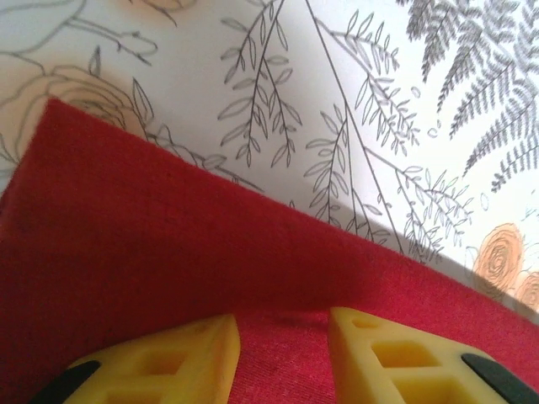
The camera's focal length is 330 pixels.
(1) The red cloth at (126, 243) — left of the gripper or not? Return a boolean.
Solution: true
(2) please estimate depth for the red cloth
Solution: Depth: 73 mm.
